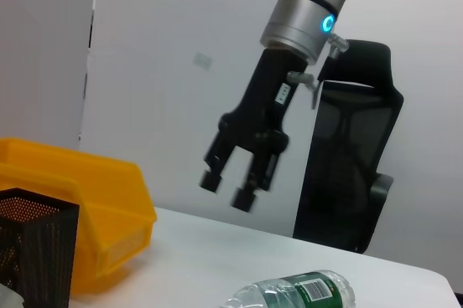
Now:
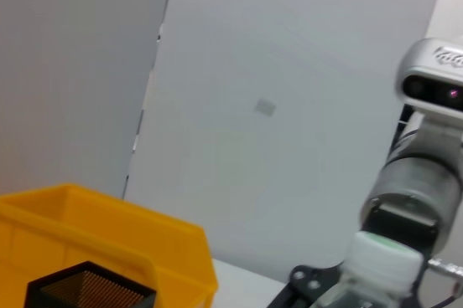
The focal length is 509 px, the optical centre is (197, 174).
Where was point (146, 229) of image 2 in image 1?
[85, 172]
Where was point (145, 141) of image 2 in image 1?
[92, 104]
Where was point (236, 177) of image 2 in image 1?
[181, 130]
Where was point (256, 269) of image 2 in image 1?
[208, 216]
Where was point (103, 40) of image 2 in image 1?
[33, 1]
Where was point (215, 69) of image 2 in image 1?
[151, 26]
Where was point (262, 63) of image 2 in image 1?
[195, 17]
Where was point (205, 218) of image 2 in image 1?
[156, 172]
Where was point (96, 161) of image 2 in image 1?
[42, 122]
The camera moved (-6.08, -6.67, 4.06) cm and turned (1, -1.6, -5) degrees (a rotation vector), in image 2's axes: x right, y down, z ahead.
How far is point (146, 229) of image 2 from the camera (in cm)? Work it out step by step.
In image 1: (85, 172)
Lens distortion: small
Corrected for the turn = (85, 172) rotated by (-1, 1.6, 5) degrees = (100, 172)
Disparity in y = 172 − 229 = -57 px
Pixels from centre = 172 − 174 = -2 px
Depth = (focal length × move down − pixels from centre × move ahead) ÷ disparity = (509 × (-6.67) − (-2) × 4.06) ÷ (-57) = (-3395.03 − (-8.12)) ÷ (-57) = -3386.91 ÷ (-57) = 59.4 cm
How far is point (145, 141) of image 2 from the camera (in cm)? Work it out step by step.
In image 1: (92, 104)
Lens distortion: small
Corrected for the turn = (92, 104) rotated by (-1, 1.6, 5) degrees = (113, 105)
Disparity in y = 105 − 141 = -36 px
Pixels from centre = 105 − 174 = -69 px
Depth = (focal length × move down − pixels from centre × move ahead) ÷ disparity = (509 × (-6.67) − (-69) × 4.06) ÷ (-36) = (-3395.03 − (-280.14)) ÷ (-36) = -3114.89 ÷ (-36) = 86.5 cm
